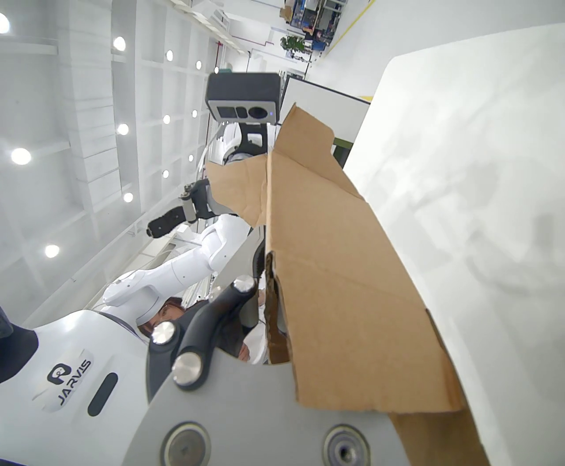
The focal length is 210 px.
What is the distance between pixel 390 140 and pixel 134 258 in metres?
6.237

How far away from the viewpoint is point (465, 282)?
0.625ft

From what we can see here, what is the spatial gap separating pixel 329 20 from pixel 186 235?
223.02 inches

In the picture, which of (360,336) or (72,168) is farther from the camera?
(72,168)

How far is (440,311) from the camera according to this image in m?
0.208

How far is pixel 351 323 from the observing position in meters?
0.069

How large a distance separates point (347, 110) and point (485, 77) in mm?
1235

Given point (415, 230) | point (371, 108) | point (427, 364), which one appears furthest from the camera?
point (371, 108)

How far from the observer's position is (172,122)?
17.163 ft

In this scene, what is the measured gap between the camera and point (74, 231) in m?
3.797

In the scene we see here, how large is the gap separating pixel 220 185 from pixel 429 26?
175.4cm

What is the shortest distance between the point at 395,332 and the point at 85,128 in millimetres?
5222

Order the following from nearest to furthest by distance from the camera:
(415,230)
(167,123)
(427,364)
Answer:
(427,364) < (415,230) < (167,123)

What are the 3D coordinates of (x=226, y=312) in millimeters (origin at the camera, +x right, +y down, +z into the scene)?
(-18, 31, 71)

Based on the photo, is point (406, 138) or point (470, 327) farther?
point (406, 138)

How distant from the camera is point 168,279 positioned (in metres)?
0.532

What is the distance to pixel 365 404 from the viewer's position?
0.051m

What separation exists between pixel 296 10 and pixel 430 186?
5.012 meters

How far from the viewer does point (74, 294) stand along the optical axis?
3769 mm

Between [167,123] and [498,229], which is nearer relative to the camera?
[498,229]

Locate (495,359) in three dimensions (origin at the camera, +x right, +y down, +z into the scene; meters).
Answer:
(0.171, 0.108, 0.146)

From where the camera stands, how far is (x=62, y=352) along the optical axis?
324 millimetres

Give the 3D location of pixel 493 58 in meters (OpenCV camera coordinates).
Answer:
(0.233, -0.178, 0.198)
